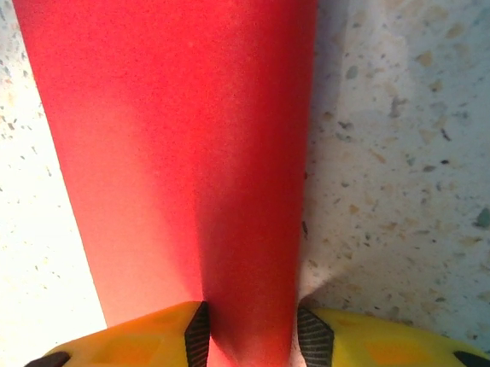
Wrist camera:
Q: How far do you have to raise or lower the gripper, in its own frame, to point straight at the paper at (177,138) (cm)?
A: The gripper's vertical error to the paper at (177,138), expressed in its own frame, is 4.9 cm up.
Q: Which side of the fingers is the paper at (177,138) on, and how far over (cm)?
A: The side offset from the fingertips to the paper at (177,138) works out to 2.0 cm left.
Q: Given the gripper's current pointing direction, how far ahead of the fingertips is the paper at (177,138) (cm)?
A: Moving straight along its axis, the tool tip reaches the level of the paper at (177,138) after 0.9 cm.
